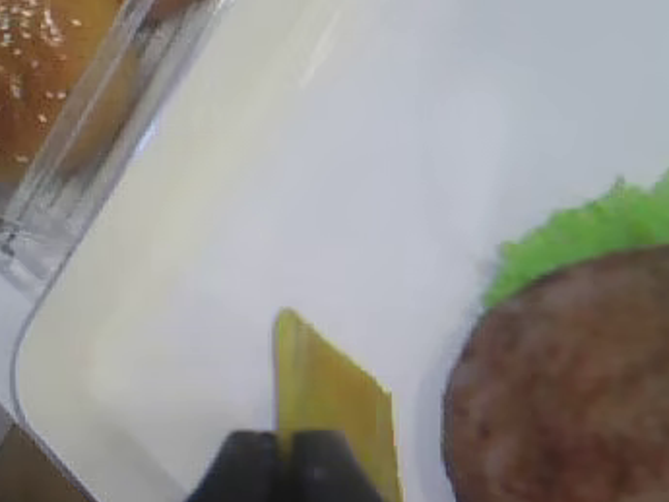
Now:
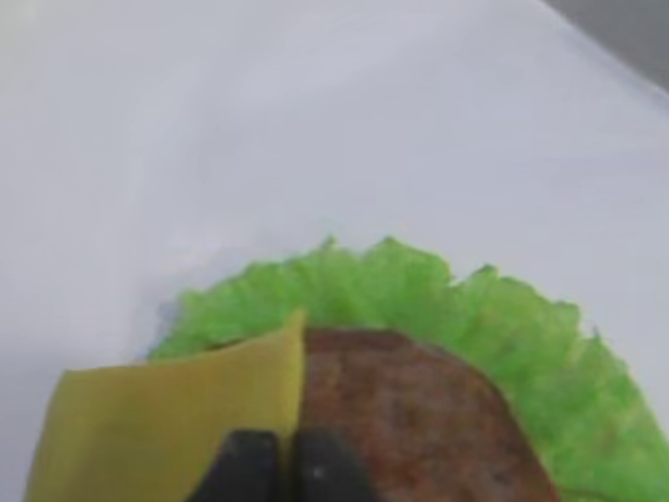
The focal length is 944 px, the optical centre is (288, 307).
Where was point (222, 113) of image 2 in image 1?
[503, 97]
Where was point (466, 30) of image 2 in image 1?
out of view
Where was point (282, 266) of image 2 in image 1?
[581, 210]
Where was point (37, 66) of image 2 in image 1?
[344, 91]
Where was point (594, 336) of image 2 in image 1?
out of view
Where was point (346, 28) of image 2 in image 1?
[603, 2]
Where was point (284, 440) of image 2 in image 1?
on the gripper
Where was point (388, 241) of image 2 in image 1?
out of view
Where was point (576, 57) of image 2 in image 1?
out of view
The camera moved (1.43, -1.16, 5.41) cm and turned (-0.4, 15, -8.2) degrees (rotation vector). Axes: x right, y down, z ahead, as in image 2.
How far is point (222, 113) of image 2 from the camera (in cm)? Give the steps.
Same point in image 1: (503, 97)
Lens distortion: small
Corrected for the turn = (503, 97) rotated by (0.4, -15, 8.2) degrees = (280, 111)
Shift in x = 280 - 222 = 58 px
Pixels from centre = 280 - 288 = -8 px
Depth = (focal length × move right - pixels from centre × move ahead) / shift = (944 × 1.43 - (-8) × 5.41) / 58 = (1349.92 - (-43.28)) / 58 = 1393.2 / 58 = 24.0 cm
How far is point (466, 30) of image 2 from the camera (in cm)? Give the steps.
Same point in image 1: out of view, so can't triangulate
Depth by eye ≈ 23.2 cm
